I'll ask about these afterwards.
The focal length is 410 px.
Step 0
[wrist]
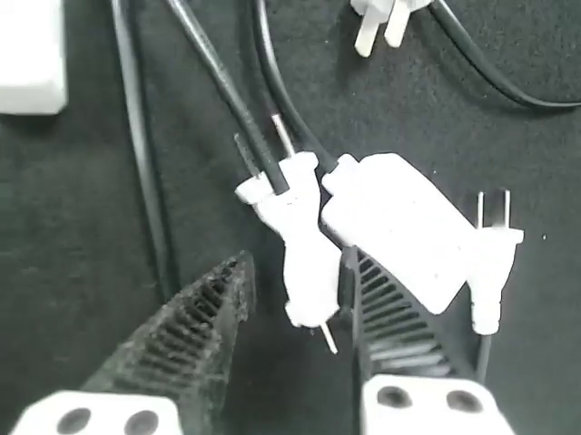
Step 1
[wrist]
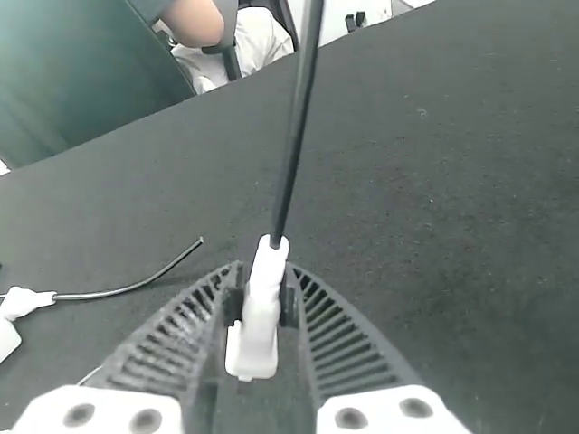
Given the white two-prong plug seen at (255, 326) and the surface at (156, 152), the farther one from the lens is the surface at (156, 152).
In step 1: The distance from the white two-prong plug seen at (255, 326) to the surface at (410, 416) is 6 centimetres.
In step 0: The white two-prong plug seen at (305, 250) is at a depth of 12 centimetres.
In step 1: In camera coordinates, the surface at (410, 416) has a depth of 8 centimetres.
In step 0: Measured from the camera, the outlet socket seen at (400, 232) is 14 centimetres away.
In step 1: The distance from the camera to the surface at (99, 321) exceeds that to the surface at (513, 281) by 7 centimetres.
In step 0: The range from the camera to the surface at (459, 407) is 8 centimetres.
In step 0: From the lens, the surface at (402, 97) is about 13 centimetres away.
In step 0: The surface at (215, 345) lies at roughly 9 centimetres from the camera.
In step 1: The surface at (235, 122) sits 33 centimetres from the camera.
